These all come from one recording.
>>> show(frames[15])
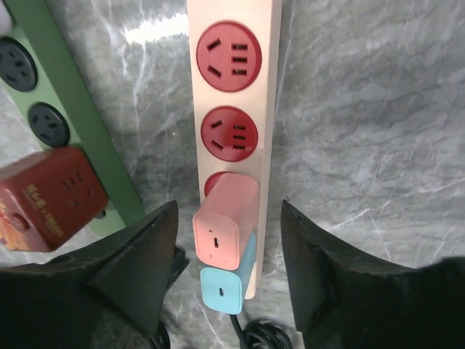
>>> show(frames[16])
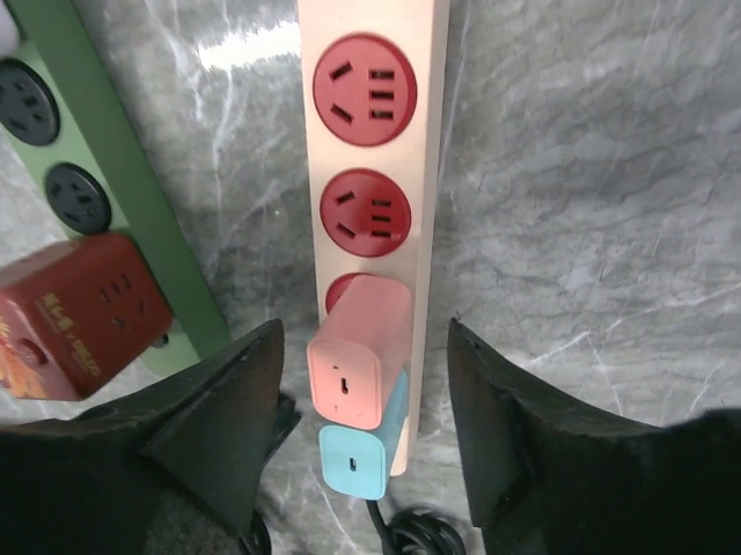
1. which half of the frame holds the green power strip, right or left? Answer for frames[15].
Left
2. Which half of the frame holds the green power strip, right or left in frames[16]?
Left
